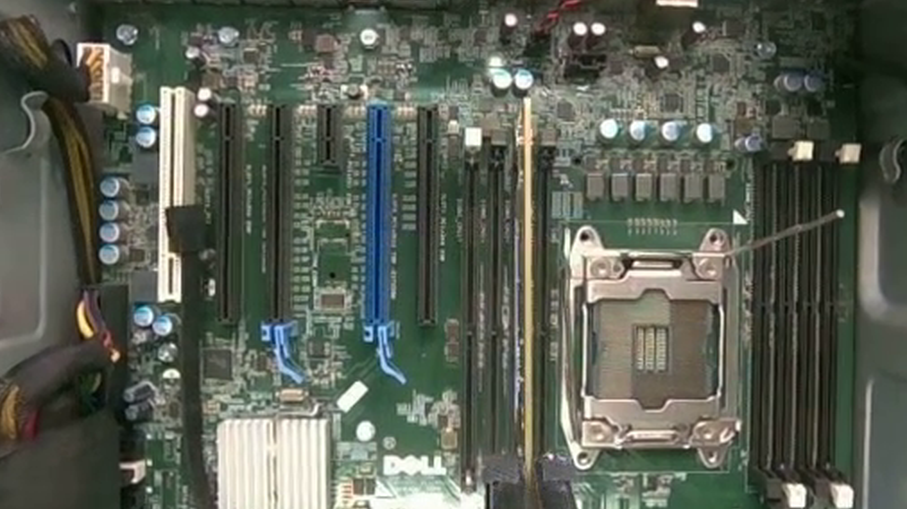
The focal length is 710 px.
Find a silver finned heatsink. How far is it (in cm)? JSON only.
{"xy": [275, 465], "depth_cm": 28.8}
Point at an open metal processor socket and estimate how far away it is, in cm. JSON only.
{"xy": [653, 345], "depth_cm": 30.0}
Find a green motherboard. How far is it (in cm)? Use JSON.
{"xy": [345, 40], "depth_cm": 29.7}
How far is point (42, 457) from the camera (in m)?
0.22
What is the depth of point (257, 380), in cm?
29.5
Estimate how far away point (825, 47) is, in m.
0.31
